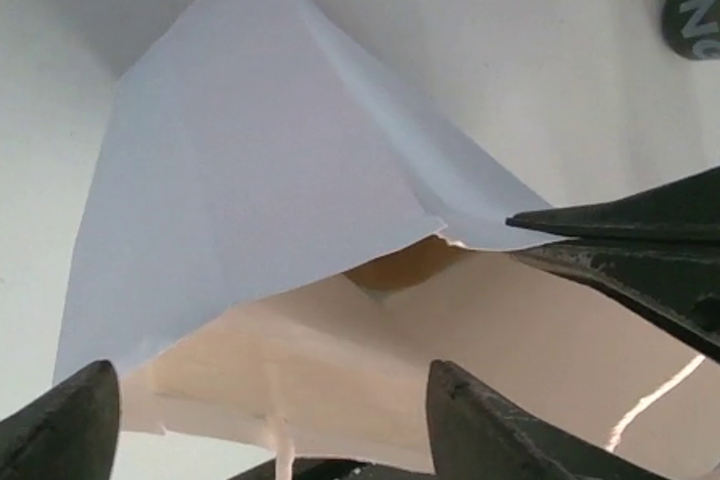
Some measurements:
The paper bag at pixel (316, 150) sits 0.09 m from the gripper's fingertips.
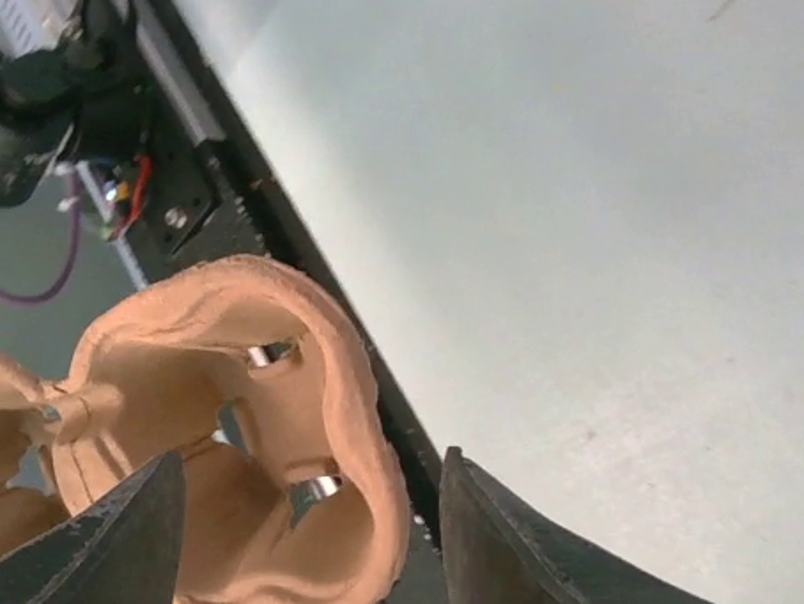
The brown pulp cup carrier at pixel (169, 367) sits 0.10 m from the gripper's fingertips.
